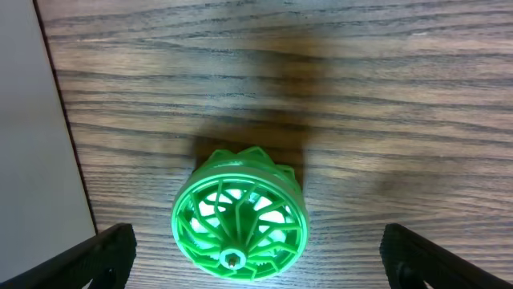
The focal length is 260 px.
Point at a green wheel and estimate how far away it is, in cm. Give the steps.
Position in the image: (239, 217)
Endpoints: (171, 221), (305, 209)
Size in pixels = √((305 - 171)² + (221 - 209)²) = 135 px
Real size ≈ 4.8 cm
Distance = focal length × real size / size in pixels = 260 × 4.8 / 135 = 9.2 cm
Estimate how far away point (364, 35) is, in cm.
9.0
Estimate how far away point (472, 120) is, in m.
0.098
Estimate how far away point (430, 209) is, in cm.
11.3
